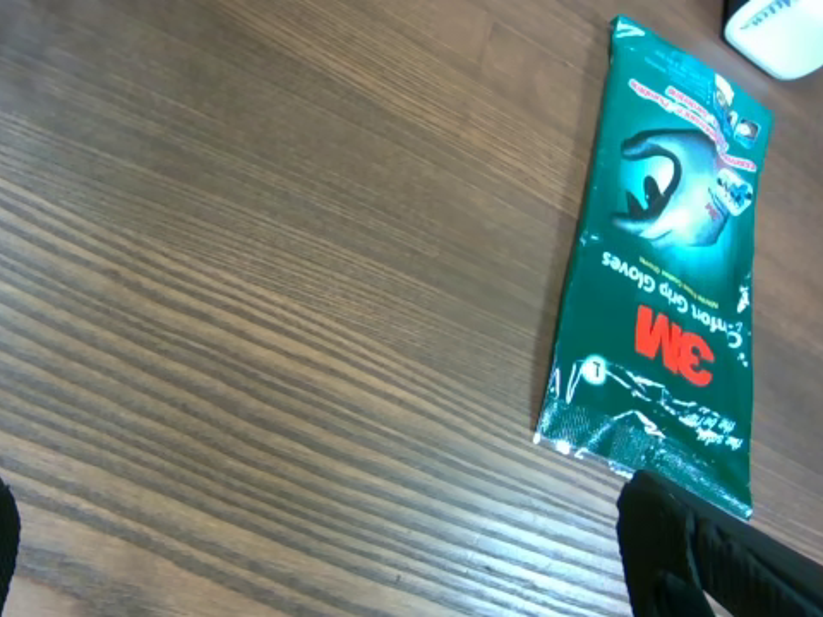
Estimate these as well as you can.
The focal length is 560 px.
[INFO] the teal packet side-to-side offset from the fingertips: 171mm right
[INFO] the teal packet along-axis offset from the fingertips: 174mm
